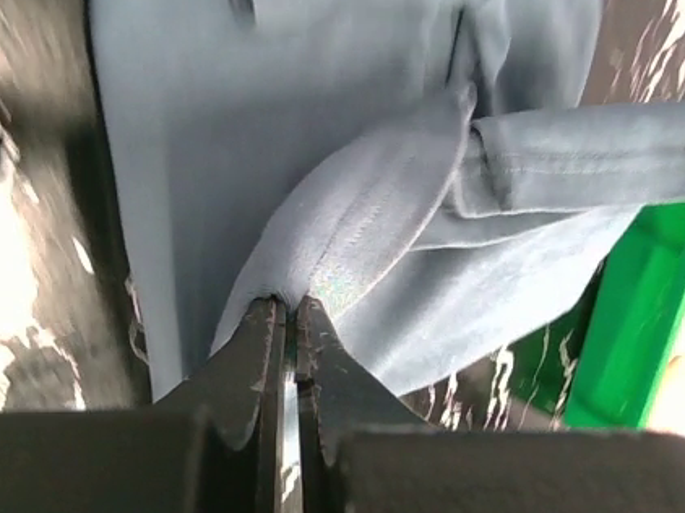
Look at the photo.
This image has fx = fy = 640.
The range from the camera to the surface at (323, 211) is 168 mm.
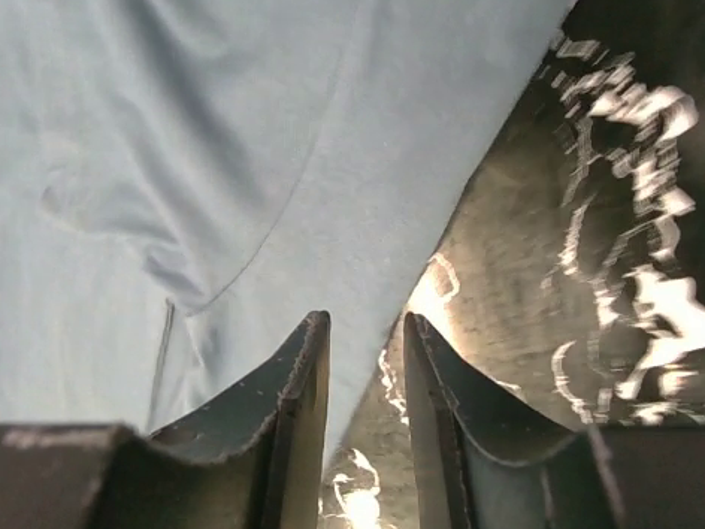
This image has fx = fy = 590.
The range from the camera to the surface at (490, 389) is 96 mm.
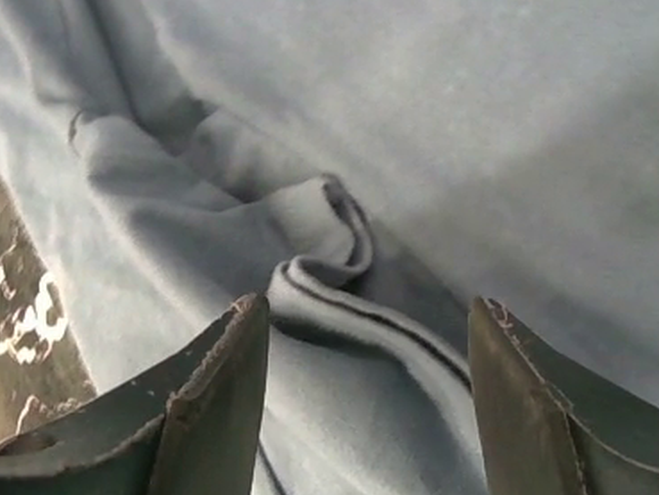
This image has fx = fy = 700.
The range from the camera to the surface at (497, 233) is 167 mm.
